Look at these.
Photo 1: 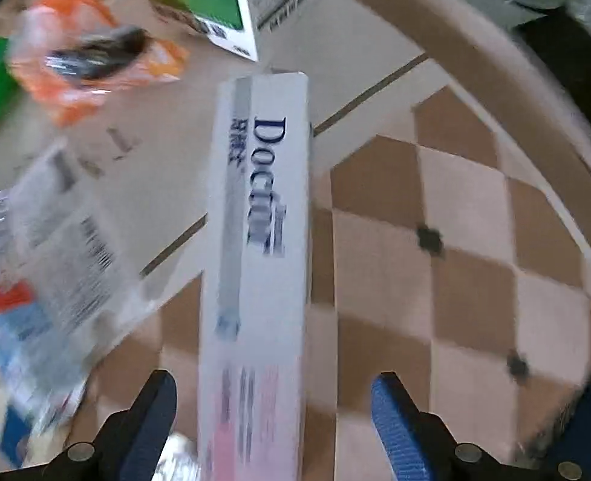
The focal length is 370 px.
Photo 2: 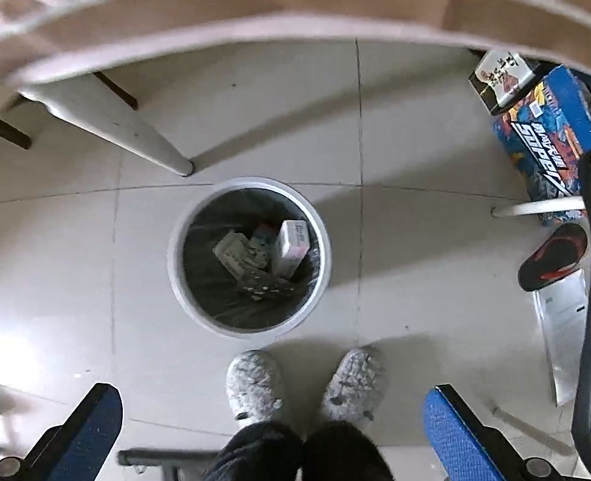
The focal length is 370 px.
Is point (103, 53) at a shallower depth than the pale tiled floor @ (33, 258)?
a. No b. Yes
b.

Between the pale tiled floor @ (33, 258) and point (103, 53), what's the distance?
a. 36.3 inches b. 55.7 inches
a.

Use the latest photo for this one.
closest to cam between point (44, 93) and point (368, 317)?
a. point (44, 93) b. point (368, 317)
a.

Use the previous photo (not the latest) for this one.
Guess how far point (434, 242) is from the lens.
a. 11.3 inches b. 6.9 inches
b.

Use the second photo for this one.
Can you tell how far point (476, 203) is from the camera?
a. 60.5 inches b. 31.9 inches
b.

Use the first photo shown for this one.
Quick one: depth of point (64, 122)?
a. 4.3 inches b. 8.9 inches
b.

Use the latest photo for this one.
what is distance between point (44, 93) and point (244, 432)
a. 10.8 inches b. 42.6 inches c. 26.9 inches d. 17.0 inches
c.

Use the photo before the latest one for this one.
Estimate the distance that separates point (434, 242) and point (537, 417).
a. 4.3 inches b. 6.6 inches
a.

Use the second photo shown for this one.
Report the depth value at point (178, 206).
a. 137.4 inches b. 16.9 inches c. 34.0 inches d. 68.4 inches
c.

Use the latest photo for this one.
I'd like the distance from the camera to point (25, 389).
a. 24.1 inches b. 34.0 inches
b.

